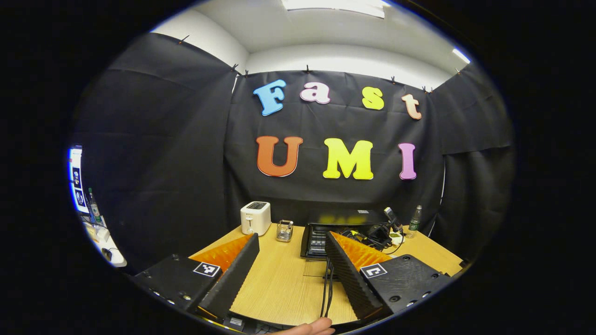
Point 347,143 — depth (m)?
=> Roughly 0.890 m
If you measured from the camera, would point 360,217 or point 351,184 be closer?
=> Point 360,217
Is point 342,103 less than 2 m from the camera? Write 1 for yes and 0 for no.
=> 1
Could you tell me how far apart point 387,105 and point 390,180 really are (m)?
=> Roughly 0.635 m
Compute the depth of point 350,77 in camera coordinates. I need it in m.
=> Roughly 0.904 m
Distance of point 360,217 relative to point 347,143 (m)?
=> Roughly 0.550 m
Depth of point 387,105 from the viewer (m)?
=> Roughly 0.858 m
